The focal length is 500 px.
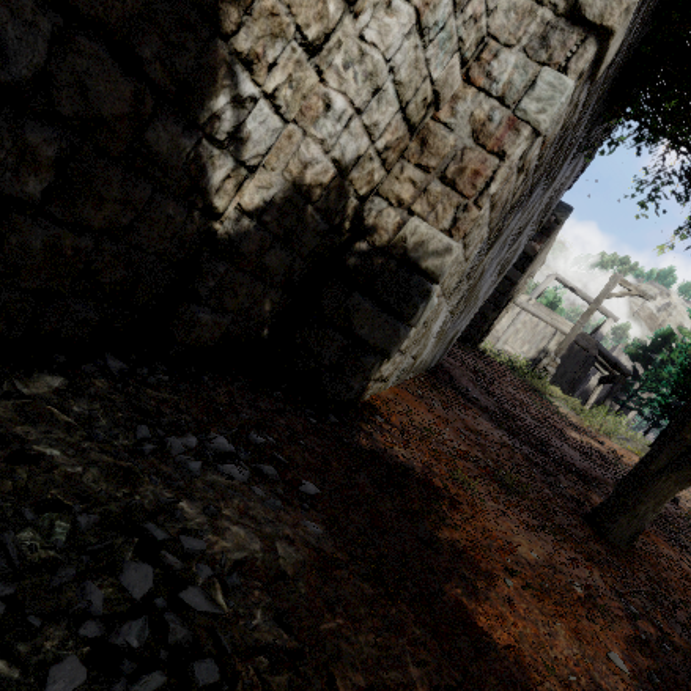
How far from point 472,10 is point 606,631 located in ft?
16.3

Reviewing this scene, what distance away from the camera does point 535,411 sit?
12060 millimetres

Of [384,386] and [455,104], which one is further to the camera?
[384,386]

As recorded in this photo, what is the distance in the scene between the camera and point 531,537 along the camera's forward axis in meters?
4.46

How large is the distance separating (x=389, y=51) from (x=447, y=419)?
183 inches

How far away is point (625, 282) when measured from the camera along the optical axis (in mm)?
18273

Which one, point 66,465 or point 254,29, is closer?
point 66,465

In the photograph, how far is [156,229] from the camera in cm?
329

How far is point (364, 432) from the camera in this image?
492cm

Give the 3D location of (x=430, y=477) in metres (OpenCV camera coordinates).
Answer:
(0.80, 1.27, 4.67)

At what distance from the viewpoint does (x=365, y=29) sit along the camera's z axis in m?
3.76

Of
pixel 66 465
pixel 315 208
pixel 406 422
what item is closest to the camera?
pixel 66 465

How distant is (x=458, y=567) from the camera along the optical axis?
327 centimetres

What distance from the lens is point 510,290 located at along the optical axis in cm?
1504

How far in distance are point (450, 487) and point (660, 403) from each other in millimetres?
22825

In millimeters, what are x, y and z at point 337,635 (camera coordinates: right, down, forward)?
(-35, 1313, 2146)

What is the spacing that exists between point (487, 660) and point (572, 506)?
4452mm

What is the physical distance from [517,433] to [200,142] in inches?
294

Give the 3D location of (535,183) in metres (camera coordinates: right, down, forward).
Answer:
(2.35, -1.96, 6.52)

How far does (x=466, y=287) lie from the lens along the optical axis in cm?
702

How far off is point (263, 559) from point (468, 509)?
101 inches

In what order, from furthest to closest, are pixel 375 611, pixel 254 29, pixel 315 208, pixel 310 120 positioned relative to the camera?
pixel 315 208 > pixel 310 120 > pixel 254 29 > pixel 375 611

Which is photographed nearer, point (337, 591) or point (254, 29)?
point (337, 591)
